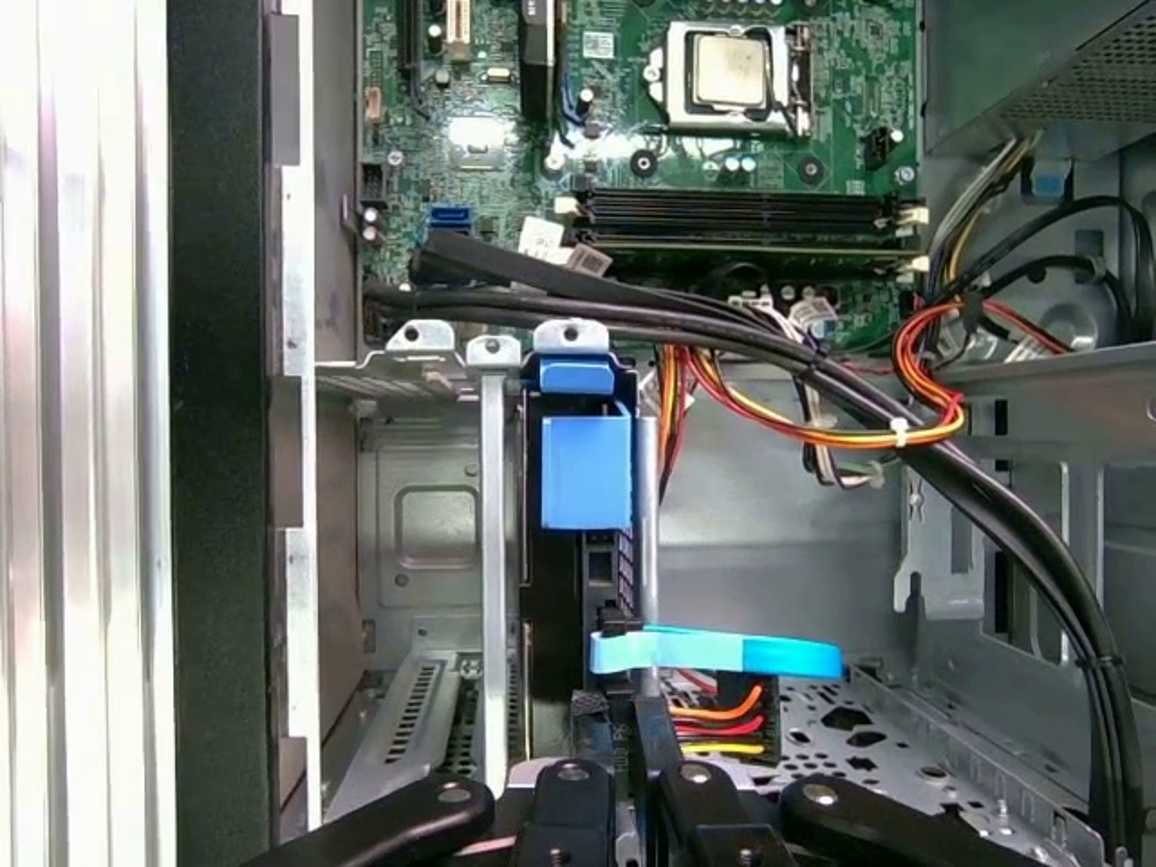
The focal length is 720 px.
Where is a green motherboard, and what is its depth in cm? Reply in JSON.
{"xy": [452, 139], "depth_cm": 30.2}
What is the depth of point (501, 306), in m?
0.24
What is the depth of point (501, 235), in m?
0.30
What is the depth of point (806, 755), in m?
0.25
